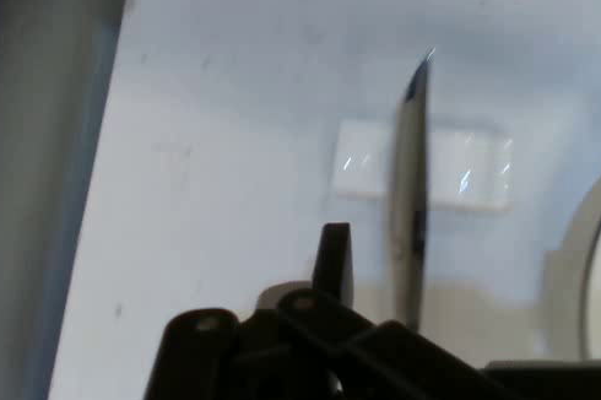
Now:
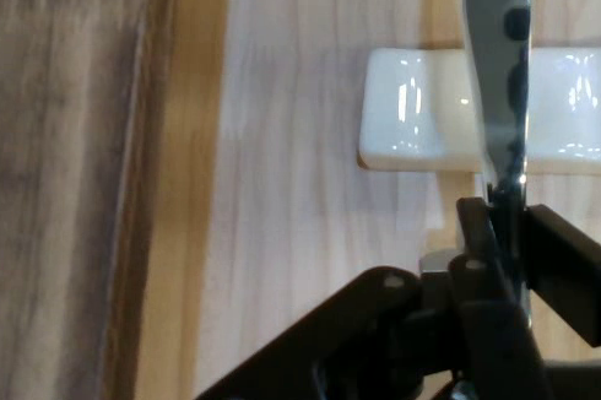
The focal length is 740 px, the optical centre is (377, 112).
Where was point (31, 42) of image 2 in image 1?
out of view
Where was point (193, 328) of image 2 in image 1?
out of view
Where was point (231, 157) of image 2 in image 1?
out of view
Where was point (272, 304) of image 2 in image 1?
out of view
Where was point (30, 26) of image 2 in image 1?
out of view
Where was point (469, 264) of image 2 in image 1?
on the gripper
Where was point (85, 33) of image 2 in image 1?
out of view
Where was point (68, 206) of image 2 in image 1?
out of view
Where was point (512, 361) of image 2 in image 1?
on the gripper
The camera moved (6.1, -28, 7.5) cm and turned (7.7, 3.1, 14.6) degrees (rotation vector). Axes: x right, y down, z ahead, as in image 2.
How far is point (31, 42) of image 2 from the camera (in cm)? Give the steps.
Match in image 1: out of view, so can't triangulate
Depth ≈ 19.2 cm
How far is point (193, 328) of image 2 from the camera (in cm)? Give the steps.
Match in image 1: out of view, so can't triangulate
Depth ≈ 27.9 cm
